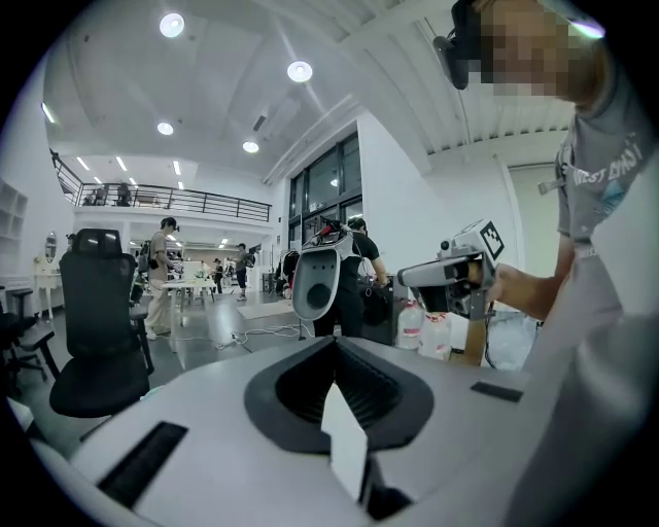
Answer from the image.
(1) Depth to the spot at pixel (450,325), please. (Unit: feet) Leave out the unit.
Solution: 4.6
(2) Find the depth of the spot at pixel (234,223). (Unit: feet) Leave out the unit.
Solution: 16.6
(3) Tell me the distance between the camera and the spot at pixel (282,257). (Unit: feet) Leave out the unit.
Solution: 15.9
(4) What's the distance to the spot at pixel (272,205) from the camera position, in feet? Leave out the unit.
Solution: 19.7
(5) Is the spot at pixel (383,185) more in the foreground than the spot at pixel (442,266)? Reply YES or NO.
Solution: NO
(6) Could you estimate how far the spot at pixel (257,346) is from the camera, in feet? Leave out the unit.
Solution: 5.3
